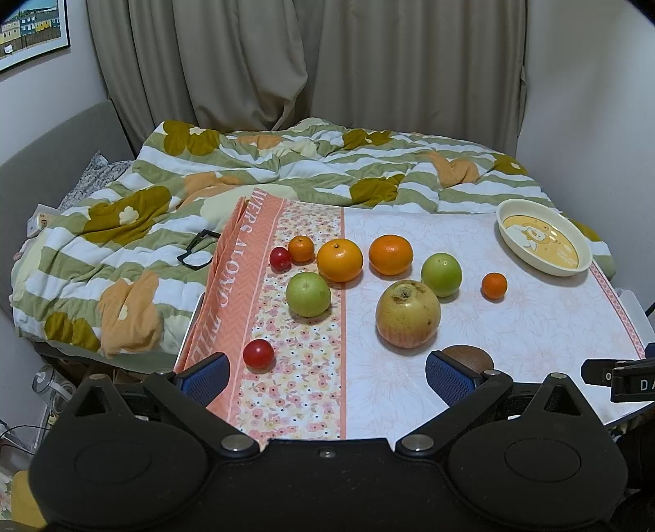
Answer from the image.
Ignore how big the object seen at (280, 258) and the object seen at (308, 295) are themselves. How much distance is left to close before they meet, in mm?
61

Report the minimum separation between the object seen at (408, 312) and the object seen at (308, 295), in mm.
57

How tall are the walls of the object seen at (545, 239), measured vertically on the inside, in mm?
29

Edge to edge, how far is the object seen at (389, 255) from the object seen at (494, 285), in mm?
99

